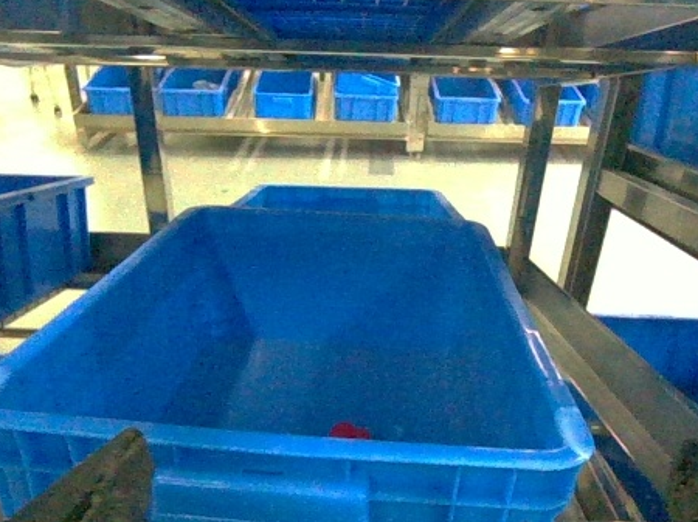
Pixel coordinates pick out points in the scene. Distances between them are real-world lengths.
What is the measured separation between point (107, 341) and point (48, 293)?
0.578 meters

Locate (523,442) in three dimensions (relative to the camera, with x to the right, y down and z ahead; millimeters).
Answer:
(108, 113, 378)

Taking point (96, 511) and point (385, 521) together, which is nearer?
point (96, 511)

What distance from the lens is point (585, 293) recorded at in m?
1.074

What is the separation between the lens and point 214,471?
287 millimetres

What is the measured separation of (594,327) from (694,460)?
2.465 ft

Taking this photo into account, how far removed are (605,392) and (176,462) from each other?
1.975 ft

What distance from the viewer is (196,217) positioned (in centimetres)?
69.2

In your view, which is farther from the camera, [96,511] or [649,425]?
[649,425]

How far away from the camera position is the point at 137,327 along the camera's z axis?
511mm

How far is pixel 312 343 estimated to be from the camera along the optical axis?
741 millimetres

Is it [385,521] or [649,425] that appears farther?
[649,425]

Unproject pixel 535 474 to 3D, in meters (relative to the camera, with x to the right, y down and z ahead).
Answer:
(0.086, 0.100, 0.282)

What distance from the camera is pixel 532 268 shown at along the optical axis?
3.356 feet

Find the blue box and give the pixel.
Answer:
[272, 422]

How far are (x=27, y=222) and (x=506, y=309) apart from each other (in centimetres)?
69.9

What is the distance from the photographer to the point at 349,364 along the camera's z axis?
2.287ft

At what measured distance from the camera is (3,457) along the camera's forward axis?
0.303 meters

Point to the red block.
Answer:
[349, 431]
